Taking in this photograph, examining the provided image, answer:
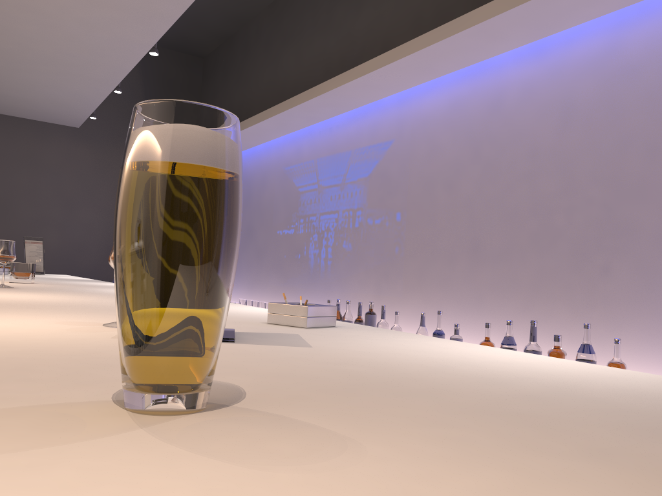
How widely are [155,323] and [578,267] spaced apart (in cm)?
261

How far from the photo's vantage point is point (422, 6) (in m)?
3.84

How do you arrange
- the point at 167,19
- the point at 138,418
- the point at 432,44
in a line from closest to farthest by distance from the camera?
1. the point at 138,418
2. the point at 432,44
3. the point at 167,19

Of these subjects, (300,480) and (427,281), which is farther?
(427,281)

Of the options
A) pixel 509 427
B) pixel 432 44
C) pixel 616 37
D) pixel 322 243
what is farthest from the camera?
pixel 322 243

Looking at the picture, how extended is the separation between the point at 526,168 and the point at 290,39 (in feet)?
10.6

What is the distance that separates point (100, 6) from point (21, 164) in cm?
396

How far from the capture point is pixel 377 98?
387 centimetres

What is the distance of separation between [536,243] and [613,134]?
633mm

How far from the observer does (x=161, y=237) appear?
440 millimetres

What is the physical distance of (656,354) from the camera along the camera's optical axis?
2.37 meters

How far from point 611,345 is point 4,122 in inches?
250

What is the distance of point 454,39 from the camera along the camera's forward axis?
2.87 metres

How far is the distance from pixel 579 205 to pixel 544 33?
0.84m

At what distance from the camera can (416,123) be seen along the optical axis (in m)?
3.78

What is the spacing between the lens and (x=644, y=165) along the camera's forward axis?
2481mm

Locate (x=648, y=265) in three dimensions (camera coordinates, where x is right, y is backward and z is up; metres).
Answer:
(1.35, -2.43, -0.08)

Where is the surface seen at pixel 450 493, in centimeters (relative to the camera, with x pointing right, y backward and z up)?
(7, -32, -14)

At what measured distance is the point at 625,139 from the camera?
2561 millimetres

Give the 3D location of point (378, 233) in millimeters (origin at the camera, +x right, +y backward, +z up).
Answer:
(334, -4028, 102)

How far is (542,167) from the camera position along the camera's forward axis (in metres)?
2.92

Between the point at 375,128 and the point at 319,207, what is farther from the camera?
the point at 319,207

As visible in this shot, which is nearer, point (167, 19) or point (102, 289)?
point (102, 289)
